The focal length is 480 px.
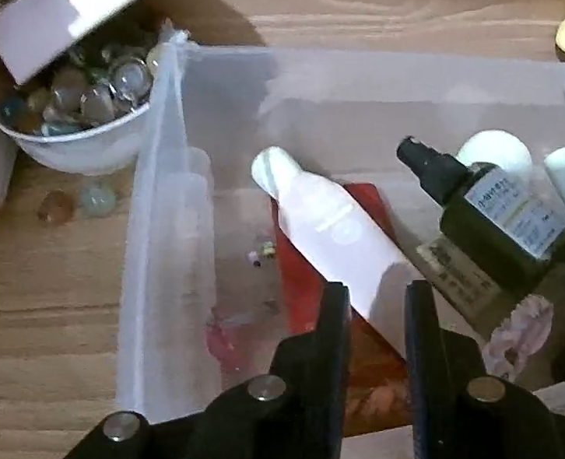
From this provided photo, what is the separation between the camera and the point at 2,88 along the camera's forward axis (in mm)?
194

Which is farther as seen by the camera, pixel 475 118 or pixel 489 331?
pixel 475 118

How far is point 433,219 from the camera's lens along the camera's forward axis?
229 millimetres

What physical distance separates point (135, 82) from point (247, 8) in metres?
0.103

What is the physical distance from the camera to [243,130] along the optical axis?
8.77 inches

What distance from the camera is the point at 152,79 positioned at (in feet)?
0.683

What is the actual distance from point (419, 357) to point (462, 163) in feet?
0.510

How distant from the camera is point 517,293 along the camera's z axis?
0.186 m

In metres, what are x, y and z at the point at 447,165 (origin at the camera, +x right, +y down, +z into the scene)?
(0.076, -0.029, 0.210)

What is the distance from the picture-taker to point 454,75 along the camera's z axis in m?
0.204

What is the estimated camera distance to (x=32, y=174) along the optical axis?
24.4 centimetres

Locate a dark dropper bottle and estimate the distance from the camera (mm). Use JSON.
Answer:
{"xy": [492, 218], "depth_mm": 185}

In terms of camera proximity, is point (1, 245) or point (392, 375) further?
point (1, 245)

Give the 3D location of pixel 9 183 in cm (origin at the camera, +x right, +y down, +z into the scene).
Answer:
(-15.7, -2.1, 23.9)

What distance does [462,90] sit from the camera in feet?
0.693

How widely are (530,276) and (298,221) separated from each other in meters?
0.100

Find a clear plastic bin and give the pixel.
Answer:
(157, 218)

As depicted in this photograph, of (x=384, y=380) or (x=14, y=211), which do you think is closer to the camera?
(x=384, y=380)

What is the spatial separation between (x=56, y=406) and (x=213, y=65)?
15.5 cm

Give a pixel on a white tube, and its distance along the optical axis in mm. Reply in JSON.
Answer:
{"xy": [336, 234], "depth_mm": 194}
